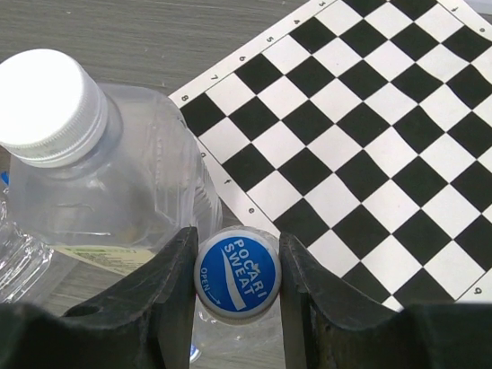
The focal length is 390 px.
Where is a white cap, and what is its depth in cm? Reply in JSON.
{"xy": [41, 102], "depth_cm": 13.1}
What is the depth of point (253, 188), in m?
0.357
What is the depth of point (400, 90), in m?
0.383
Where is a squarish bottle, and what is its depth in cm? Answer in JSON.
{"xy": [110, 187], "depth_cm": 15.9}
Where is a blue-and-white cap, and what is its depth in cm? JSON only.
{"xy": [237, 267], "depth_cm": 12.9}
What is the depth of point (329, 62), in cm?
39.8
